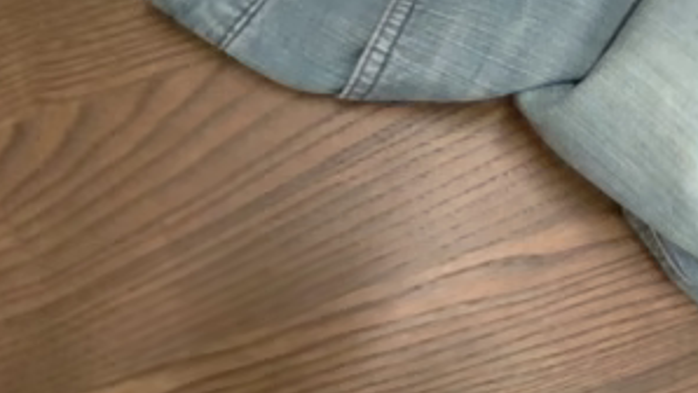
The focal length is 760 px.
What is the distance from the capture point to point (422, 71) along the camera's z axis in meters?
0.31

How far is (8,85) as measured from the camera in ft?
1.15

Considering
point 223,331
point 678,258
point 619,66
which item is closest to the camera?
point 619,66

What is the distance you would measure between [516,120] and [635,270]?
86 mm

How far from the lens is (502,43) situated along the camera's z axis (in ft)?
1.00

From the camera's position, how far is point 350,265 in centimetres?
33.5

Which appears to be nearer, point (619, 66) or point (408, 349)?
point (619, 66)

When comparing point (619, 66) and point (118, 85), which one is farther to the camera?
point (118, 85)

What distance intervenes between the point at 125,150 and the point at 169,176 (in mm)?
23

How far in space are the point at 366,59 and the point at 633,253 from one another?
0.481 ft

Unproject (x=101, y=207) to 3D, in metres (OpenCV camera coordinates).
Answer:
(-0.106, 0.005, 0.342)

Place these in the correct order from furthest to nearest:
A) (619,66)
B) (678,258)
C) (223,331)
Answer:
1. (223,331)
2. (678,258)
3. (619,66)

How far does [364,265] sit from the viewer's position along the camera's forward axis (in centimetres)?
33.5

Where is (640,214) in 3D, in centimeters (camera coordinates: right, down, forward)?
(11.7, 0.7, 29.5)

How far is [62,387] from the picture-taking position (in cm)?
33.2

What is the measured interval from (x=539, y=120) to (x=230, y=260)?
0.14m

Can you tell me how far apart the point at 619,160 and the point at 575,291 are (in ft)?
0.23

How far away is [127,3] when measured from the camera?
353mm

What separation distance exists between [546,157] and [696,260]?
3.10 inches

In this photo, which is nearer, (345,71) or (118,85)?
(345,71)

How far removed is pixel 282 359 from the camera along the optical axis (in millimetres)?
331

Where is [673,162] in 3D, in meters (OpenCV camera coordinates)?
(0.123, -0.013, 0.279)

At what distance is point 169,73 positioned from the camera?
1.143 feet
